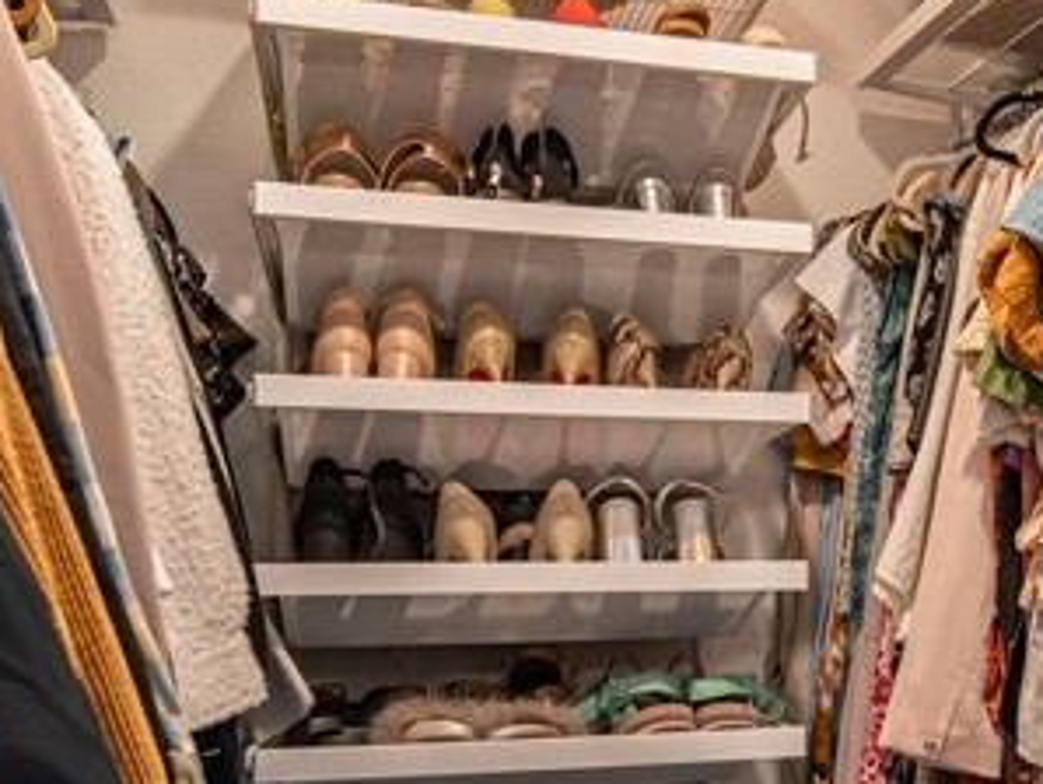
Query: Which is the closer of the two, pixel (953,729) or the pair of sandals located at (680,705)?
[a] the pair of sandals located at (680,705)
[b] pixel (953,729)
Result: [b]
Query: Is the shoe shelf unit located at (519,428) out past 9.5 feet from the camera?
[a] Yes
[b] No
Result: [b]
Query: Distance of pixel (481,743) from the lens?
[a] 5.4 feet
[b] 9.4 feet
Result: [a]
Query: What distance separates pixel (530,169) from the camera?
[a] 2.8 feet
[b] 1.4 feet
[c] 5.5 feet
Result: [c]
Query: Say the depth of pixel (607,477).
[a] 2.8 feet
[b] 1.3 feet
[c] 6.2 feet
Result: [c]
